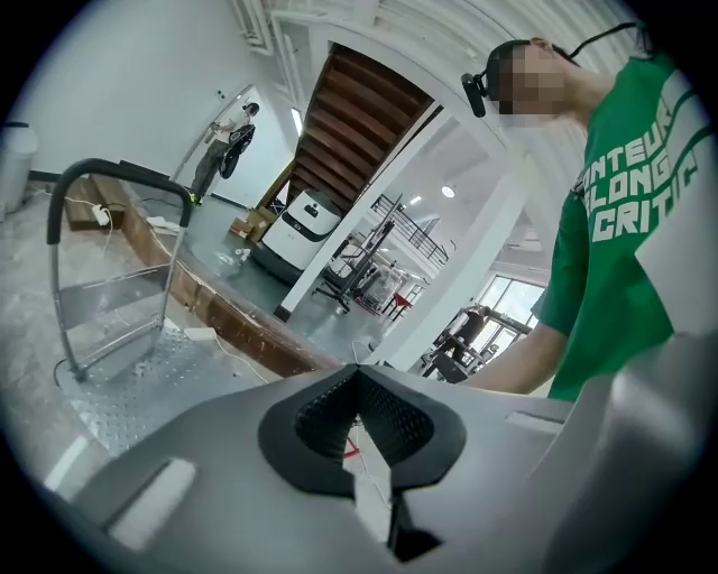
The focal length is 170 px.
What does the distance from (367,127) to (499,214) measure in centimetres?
171.0

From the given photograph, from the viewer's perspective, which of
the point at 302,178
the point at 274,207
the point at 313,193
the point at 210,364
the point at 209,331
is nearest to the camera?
the point at 210,364

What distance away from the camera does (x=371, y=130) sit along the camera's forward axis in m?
1.58

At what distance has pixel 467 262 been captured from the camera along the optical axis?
1097mm

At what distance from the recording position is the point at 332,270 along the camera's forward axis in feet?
11.88

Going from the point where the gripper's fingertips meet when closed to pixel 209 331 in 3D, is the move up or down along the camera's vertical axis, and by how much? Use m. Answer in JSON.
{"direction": "down", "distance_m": 0.282}

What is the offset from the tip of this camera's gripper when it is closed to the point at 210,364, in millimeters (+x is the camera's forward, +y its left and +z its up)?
(510, 731, -349)

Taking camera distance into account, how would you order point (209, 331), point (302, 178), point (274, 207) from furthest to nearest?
1. point (274, 207)
2. point (302, 178)
3. point (209, 331)

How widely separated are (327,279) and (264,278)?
6.330 feet

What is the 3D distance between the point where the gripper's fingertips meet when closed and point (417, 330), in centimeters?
114.7

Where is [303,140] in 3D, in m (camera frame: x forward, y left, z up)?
(2.027, 0.828, 2.120)

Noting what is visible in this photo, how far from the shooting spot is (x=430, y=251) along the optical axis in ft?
24.05

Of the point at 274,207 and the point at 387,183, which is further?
the point at 274,207

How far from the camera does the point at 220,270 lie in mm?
1131

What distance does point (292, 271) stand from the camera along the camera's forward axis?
69.62 inches

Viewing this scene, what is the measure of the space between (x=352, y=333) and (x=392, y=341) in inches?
30.87

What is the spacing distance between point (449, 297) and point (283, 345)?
1.20 m

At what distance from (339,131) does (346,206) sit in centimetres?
121.5

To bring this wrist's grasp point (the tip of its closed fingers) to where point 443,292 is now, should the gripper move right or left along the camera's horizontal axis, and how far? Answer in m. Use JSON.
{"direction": "right", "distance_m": 0.597}

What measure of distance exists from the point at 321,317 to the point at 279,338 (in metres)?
0.72

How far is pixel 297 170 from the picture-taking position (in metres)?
2.50

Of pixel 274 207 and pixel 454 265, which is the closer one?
pixel 454 265

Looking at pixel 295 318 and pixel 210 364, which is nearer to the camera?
pixel 210 364

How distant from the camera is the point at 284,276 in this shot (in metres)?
1.76

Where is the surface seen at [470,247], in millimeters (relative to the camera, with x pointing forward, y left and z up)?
(1156, -857, 272)

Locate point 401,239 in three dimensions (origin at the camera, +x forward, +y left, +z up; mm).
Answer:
(7042, -1800, 1857)

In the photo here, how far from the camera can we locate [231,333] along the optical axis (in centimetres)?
99.0
